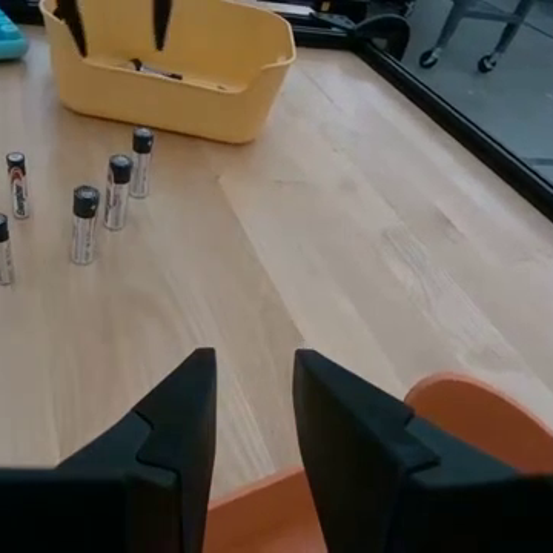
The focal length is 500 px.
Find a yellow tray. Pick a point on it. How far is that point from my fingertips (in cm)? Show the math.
Where the fingertips would meet: at (260, 364), depth ≈ 10.9 cm
Yellow tray: at (229, 51), depth ≈ 48.1 cm
Forward = object depth - fingertip depth = 48.1 - 10.9 = 37.2 cm
Right of the fingertips ≈ 0.6 cm
Down from the fingertips ≈ -24.0 cm
Distance = sqrt(forward^2 + right^2 + down^2) = sqrt(37.2^2 + 0.6^2 + (-24.0)^2) = 44.3 cm
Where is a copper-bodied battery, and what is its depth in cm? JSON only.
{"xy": [86, 192], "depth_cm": 26.3}
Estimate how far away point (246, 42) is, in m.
0.47
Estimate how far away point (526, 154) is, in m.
2.42
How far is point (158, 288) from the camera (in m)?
0.29
